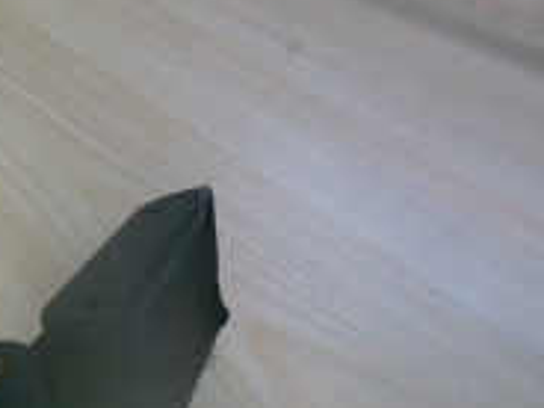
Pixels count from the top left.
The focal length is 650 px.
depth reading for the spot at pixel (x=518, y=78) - 17.6 cm
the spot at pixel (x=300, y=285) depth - 17.3 cm
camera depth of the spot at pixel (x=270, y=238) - 18.5 cm
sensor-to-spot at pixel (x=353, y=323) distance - 16.1 cm
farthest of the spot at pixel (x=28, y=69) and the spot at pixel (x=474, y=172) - the spot at pixel (x=28, y=69)
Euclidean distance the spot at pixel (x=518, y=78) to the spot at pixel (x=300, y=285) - 8.5 cm
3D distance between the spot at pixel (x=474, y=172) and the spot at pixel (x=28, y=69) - 18.8 cm
